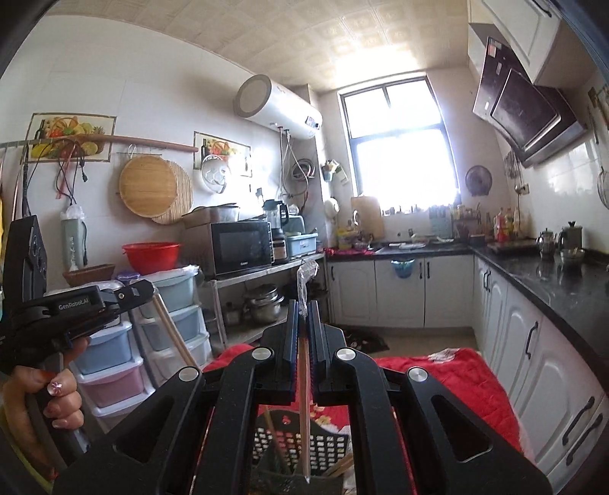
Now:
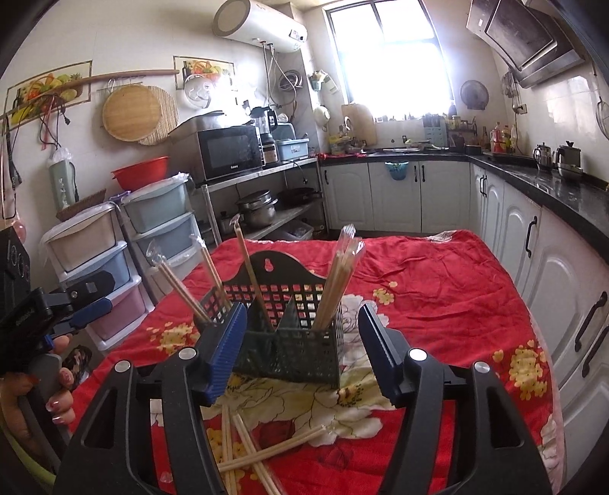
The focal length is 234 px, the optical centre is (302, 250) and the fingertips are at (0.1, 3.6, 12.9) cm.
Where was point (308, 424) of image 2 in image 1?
out of view
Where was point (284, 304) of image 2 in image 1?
[297, 448]
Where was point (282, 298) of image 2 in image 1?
[296, 442]
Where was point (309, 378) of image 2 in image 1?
out of view
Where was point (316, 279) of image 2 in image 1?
[329, 434]
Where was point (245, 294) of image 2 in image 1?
[262, 436]
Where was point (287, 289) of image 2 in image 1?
[300, 437]
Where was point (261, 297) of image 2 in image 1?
[277, 442]
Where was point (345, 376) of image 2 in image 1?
out of view
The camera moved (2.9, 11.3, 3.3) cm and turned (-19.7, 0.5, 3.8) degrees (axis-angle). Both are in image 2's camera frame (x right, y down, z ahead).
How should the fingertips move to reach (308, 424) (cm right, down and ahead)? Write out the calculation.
Match in image 1: out of view, so can't triangulate
Depth: about 21.0 cm
Right of the camera: about 0.7 cm
Down from the camera: about 19.6 cm
Offset = (right, down, depth) - fingertips = (0.7, 19.6, 21.0) - (0.1, 3.6, 12.9) = (0.6, 16.0, 8.1) cm
Between the fingers? no
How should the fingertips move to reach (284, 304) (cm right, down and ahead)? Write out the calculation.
Match in image 1: (297, 448)
Lens distortion: too large to triangulate
Depth: about 30.2 cm
Right of the camera: about -2.4 cm
Down from the camera: about 7.1 cm
Offset = (right, down, depth) - fingertips = (-2.4, 7.1, 30.2) - (0.1, 3.6, 12.9) = (-2.5, 3.5, 17.3) cm
Between the fingers? no
